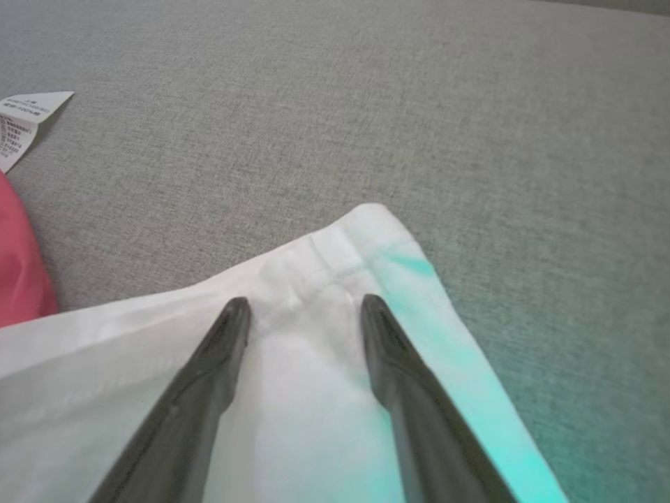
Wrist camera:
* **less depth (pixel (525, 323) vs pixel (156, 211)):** pixel (525, 323)
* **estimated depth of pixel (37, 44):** 23.1 centimetres
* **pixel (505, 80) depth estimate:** 15.6 centimetres
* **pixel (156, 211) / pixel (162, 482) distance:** 10.2 centimetres
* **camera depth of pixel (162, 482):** 5.6 centimetres
